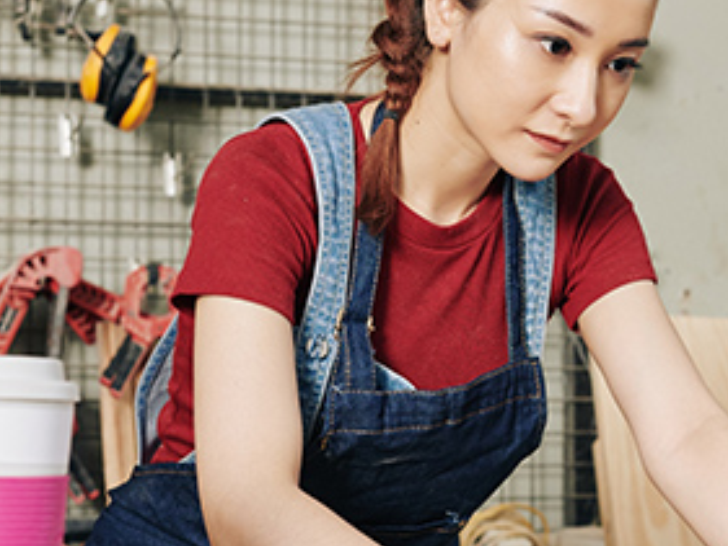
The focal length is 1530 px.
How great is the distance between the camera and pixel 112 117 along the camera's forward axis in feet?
10.1

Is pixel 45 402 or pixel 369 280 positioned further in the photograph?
pixel 369 280

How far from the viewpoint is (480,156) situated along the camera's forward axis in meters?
1.55

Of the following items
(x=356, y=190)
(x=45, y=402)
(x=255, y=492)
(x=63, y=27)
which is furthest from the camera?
(x=63, y=27)

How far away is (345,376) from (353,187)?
7.5 inches

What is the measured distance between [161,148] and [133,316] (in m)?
0.40

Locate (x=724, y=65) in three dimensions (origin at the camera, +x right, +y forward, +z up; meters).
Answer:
(0.81, 3.39, 0.47)

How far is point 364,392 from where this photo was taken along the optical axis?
5.04 feet

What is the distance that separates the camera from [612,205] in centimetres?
165

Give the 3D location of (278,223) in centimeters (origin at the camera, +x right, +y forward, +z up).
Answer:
(-8, 140, 4)

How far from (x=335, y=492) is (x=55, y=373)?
0.83 m

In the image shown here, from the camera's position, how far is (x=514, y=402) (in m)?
1.64

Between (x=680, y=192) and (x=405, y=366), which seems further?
(x=680, y=192)

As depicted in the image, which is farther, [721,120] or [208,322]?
[721,120]

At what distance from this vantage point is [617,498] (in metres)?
2.65

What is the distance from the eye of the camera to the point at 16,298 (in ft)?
9.81

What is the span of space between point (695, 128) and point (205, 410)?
232 cm

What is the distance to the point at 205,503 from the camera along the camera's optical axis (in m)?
1.23

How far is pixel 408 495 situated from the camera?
5.35 feet

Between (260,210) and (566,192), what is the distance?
0.41 m

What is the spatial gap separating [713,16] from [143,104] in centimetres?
129

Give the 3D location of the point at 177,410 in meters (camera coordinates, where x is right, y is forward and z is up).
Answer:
(-0.19, 1.62, -0.14)

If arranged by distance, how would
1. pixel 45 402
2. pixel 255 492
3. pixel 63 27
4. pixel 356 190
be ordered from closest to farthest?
pixel 45 402, pixel 255 492, pixel 356 190, pixel 63 27
